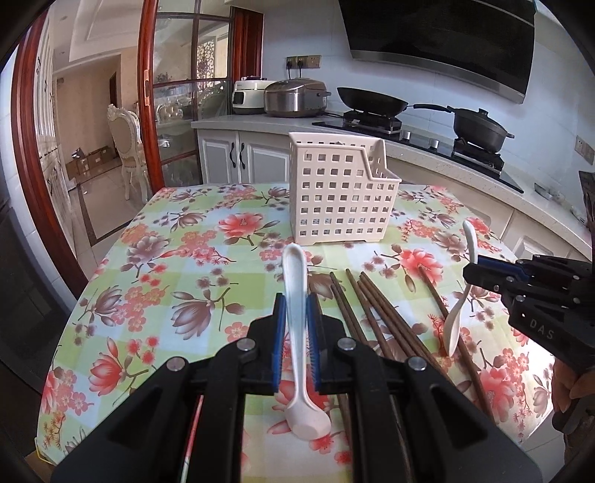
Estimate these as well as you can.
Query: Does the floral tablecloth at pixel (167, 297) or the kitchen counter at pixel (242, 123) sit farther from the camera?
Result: The kitchen counter.
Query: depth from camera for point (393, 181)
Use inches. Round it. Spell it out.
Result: Eleven inches.
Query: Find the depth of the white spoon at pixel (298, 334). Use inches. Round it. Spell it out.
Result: Five inches.
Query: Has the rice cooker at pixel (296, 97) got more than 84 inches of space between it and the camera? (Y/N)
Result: N.
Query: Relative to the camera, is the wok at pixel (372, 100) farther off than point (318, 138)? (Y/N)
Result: Y.
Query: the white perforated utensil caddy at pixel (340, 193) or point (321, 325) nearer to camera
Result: Point (321, 325).
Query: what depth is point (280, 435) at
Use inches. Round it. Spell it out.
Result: Five inches.
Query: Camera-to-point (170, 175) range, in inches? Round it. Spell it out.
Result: Fifty inches.
